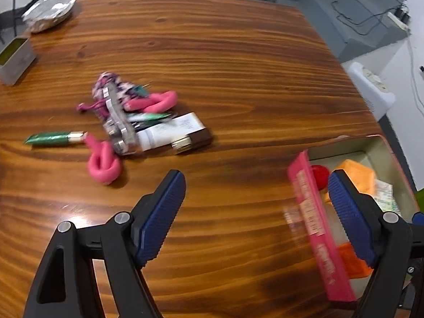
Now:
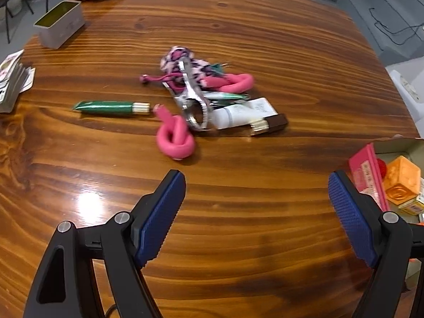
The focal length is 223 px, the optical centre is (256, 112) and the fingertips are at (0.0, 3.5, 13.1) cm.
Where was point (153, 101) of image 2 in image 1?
[86, 129]
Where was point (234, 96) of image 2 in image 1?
[158, 116]
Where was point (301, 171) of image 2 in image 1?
[230, 186]
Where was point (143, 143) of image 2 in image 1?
[79, 170]
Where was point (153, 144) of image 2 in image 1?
[87, 170]
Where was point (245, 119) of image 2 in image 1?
[167, 138]
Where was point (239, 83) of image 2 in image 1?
[162, 102]
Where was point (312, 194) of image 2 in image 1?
[244, 209]
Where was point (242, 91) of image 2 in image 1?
[166, 109]
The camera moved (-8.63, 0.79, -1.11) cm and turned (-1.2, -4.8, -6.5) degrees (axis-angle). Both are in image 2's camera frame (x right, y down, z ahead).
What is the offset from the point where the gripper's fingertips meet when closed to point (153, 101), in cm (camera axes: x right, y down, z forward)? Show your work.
Same point in image 1: (86, 129)
Lens distortion: too large to triangulate
Estimated depth ~ 31.2 cm
Right of the camera ~ -15.6 cm
Down from the camera ~ -1.8 cm
From the fingertips = (right, down, depth) - fingertips = (-15.6, -1.8, 31.2) - (0.0, 3.5, 13.1) = (-15.6, -5.3, 18.1) cm
Between the fingers? no
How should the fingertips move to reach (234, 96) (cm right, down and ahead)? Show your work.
Same point in image 1: (158, 116)
Lens distortion: too large to triangulate
Estimated depth ~ 32.3 cm
Right of the camera = (x - centre x) * depth / focal length = (234 - 256) * 32.3 / 223 = -3.2 cm
Down from the camera = (y - centre y) * depth / focal length = (96 - 112) * 32.3 / 223 = -2.3 cm
From the fingertips = (right, down, depth) - fingertips = (-3.2, -2.3, 32.3) - (0.0, 3.5, 13.1) = (-3.2, -5.8, 19.2) cm
Between the fingers? no
